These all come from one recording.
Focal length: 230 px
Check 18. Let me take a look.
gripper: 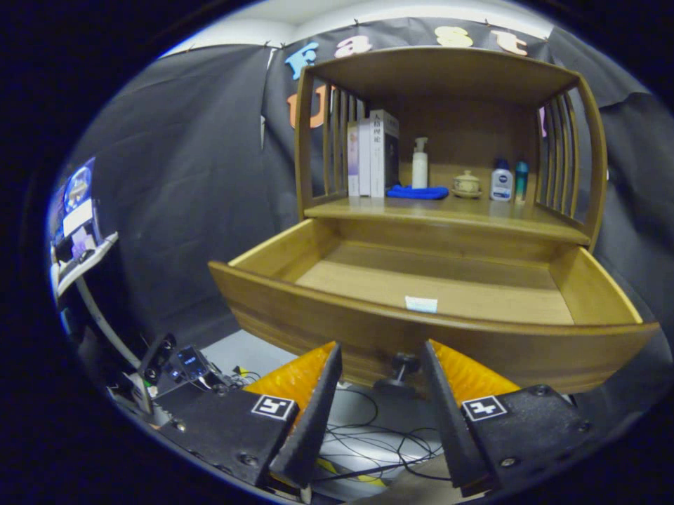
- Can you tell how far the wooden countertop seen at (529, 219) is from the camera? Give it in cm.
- The distance from the camera to the wooden countertop seen at (529, 219) is 29.4 cm.
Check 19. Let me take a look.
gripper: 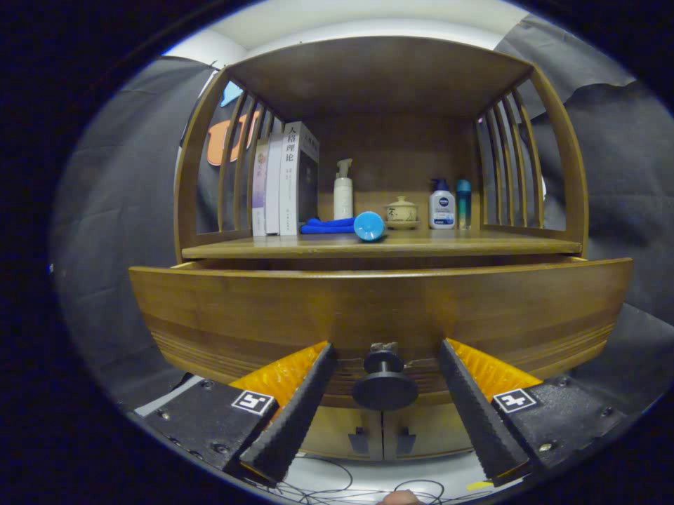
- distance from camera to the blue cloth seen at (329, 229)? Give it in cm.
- The distance between the lens and the blue cloth seen at (329, 229) is 42.3 cm.
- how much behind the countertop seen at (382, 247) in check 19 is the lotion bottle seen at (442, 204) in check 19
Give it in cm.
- Compared with the countertop seen at (382, 247) in check 19, the lotion bottle seen at (442, 204) in check 19 is farther from the lens by 27.4 cm.
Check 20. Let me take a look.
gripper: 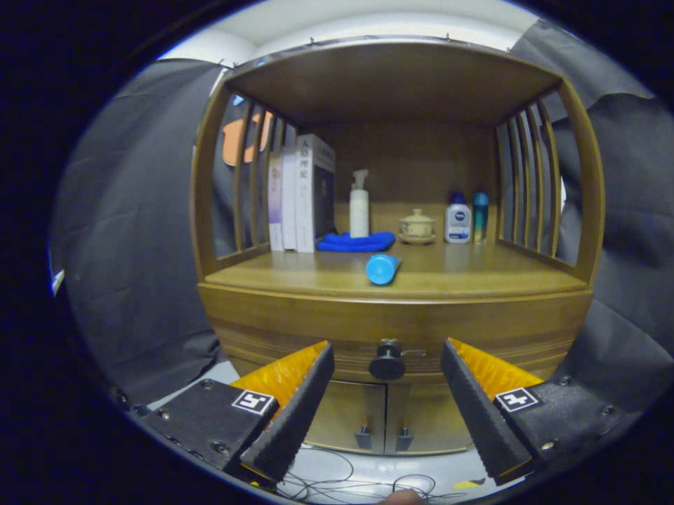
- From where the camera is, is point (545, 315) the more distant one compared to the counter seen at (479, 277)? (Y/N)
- N
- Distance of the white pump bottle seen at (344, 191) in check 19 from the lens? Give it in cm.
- Measured from the camera, the white pump bottle seen at (344, 191) in check 19 is 51.8 cm away.
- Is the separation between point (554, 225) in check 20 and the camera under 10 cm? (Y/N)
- N
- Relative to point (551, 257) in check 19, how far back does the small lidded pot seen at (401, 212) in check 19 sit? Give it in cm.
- The small lidded pot seen at (401, 212) in check 19 sits deeper in the scene than point (551, 257) in check 19, by 29.0 cm.
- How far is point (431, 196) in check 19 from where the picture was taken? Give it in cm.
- Point (431, 196) in check 19 is at a depth of 49.4 cm.
